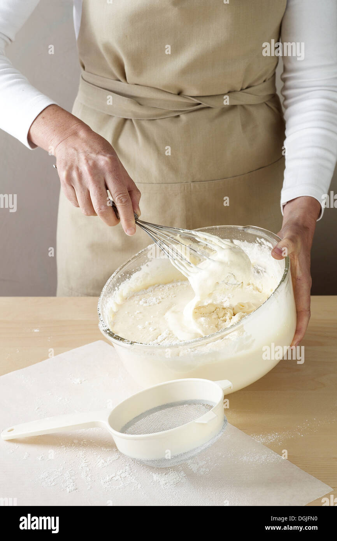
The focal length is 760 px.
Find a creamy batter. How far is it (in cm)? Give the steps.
Pixel: (195, 295)
Endpoints: (109, 324), (278, 266)
Size in the image = sqrt((278 - 109)^2 + (324 - 266)^2) = 179 px
Physical size: about 24.7 cm
Depth = focal length * physical size / size in the image = 760 * 24.7 / 179 = 104.9 cm
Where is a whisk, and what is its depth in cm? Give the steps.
Pixel: (179, 244)
Endpoints: (111, 205), (210, 258)
Size in the image = sqrt((210 - 111)^2 + (258 - 205)^2) = 112 px
Physical size: about 15.7 cm
Depth = focal length * physical size / size in the image = 760 * 15.7 / 112 = 106.5 cm
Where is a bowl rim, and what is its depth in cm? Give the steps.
Pixel: (201, 338)
Endpoints: (109, 337), (287, 256)
Size in the image = sqrt((287 - 109)^2 + (337 - 256)^2) = 196 px
Physical size: about 24.4 cm
Depth = focal length * physical size / size in the image = 760 * 24.4 / 196 = 94.6 cm
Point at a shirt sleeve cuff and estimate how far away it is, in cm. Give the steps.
Pixel: (32, 116)
Endpoints: (21, 141), (43, 94)
Size in the image = sqrt((43 - 21)^2 + (141 - 94)^2) = 52 px
Physical size: about 7.8 cm
Depth = focal length * physical size / size in the image = 760 * 7.8 / 52 = 114.0 cm
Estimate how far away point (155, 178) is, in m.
1.312
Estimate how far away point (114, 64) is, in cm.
126.0
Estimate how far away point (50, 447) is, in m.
0.935
